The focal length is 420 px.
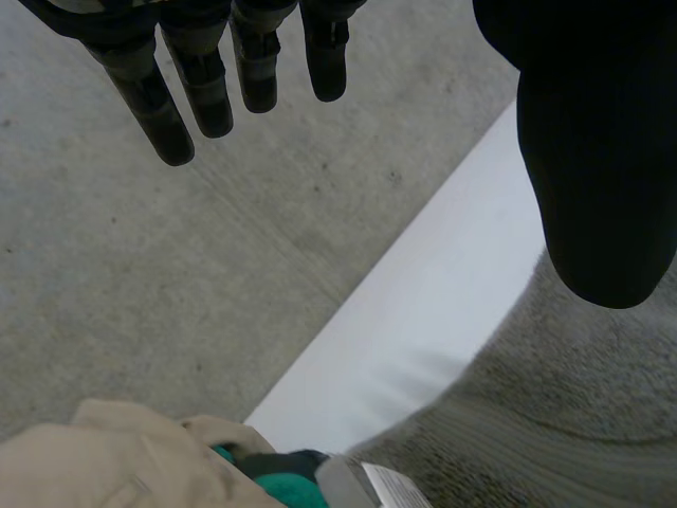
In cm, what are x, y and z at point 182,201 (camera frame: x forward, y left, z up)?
(58.0, 22.0, 7.8)

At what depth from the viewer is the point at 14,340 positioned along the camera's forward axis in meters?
0.51

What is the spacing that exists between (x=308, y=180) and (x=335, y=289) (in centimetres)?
17.4

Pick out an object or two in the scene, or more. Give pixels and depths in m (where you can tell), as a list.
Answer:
- towel (571, 422)
- beige garment (95, 467): 0.229 m

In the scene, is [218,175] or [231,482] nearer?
[231,482]

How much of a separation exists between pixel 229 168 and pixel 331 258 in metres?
0.20

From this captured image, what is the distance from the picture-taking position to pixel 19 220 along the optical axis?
514 millimetres

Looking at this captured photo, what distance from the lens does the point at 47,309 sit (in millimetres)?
518

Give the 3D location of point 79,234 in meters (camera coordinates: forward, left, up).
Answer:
(0.535, 0.337, 0.030)

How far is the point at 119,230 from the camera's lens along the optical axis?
551 mm

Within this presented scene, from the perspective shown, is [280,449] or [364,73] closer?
[280,449]

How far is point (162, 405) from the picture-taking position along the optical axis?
1.824 ft

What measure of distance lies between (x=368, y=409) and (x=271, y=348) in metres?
0.28

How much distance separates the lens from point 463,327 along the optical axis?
33.9 centimetres

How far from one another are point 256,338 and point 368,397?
0.902ft

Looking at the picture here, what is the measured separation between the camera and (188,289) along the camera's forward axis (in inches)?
22.67

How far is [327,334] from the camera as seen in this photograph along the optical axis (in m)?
0.59

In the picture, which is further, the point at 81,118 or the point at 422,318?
the point at 81,118
